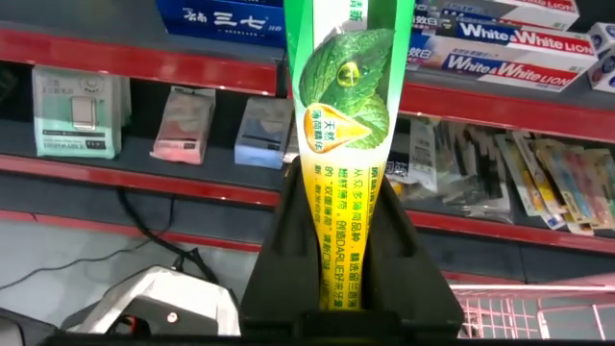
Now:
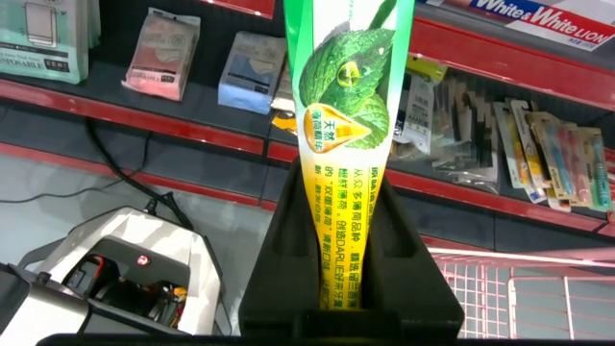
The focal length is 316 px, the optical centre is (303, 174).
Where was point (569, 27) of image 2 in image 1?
[533, 75]
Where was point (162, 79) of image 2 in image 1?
[185, 146]
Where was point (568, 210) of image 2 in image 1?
[591, 233]
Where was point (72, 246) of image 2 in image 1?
[106, 308]
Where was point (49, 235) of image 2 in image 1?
[85, 300]
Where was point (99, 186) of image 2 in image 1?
[130, 248]
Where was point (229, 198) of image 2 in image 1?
[250, 249]
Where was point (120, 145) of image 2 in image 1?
[148, 209]
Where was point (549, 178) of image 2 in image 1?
[563, 203]
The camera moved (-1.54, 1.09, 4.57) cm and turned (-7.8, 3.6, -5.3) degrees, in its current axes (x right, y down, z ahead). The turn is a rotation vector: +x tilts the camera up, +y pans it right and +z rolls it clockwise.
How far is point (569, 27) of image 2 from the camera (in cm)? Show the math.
In image 1: (533, 75)
Lens distortion: too large to triangulate
Depth by eye: about 32.6 cm
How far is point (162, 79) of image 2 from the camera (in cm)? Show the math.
In image 1: (185, 146)
Lens distortion: small
Without the rotation = (185, 146) rotated by (7.8, -3.6, 5.3) degrees = (164, 88)
Disparity in y = 88 - 79 = 9 px, too small to triangulate
Depth by eye: about 69.1 cm
